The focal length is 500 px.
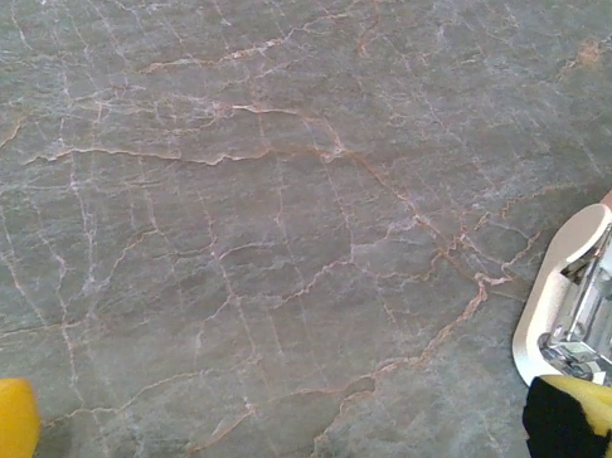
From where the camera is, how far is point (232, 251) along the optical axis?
149mm

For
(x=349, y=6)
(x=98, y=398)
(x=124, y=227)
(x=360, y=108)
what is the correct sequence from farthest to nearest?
(x=349, y=6) → (x=360, y=108) → (x=124, y=227) → (x=98, y=398)

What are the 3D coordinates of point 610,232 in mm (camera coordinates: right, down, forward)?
(99, 1, 167)

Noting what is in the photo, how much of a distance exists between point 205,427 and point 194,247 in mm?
50

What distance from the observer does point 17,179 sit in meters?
0.14

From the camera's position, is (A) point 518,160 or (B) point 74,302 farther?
(A) point 518,160

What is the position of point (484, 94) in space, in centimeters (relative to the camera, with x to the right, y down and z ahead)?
(7.6, -5.7, 21.5)

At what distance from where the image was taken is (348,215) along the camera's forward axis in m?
0.17

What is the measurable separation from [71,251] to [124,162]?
0.03 m

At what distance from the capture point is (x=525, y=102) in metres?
0.22

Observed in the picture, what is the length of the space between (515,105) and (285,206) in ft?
0.40

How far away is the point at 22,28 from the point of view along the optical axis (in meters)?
0.16

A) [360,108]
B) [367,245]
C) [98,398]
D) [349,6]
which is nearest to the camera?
[98,398]

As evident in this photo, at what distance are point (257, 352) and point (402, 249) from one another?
0.06m

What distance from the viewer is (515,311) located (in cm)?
17.0

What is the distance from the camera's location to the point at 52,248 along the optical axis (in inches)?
5.26

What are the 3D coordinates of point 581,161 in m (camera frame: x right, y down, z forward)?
(0.115, -0.028, 0.214)

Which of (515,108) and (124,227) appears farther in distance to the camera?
(515,108)

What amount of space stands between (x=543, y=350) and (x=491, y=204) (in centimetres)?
5.4

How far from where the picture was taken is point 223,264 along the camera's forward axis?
0.481 feet

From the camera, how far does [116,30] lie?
17.3cm

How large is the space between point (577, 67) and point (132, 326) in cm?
23.3

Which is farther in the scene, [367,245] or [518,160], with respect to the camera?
[518,160]
